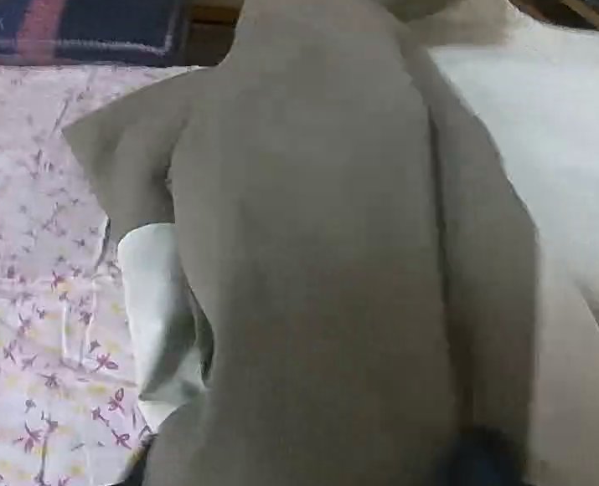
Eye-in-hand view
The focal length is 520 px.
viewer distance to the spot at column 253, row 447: 3.6 inches.
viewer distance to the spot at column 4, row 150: 8.5 inches.
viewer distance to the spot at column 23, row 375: 5.5 inches.
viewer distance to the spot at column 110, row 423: 5.3 inches.
